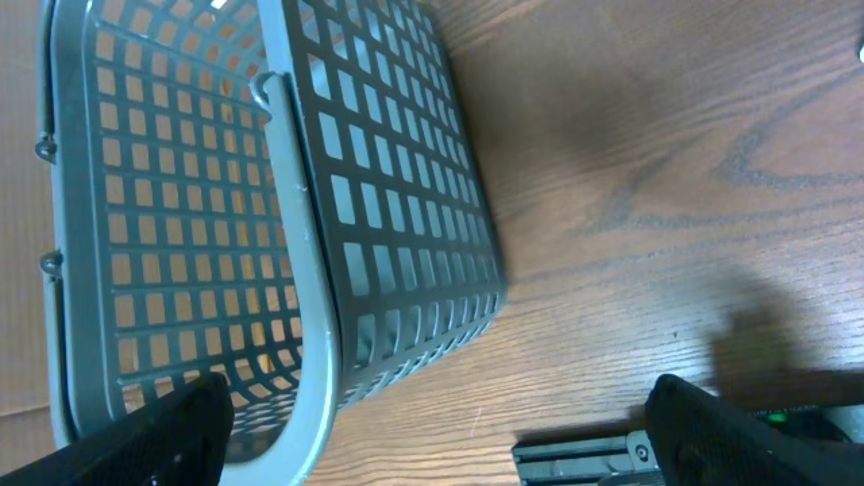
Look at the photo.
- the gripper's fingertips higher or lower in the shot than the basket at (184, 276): lower
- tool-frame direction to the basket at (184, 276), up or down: down
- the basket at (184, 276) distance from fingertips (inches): 12
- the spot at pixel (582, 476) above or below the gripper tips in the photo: below
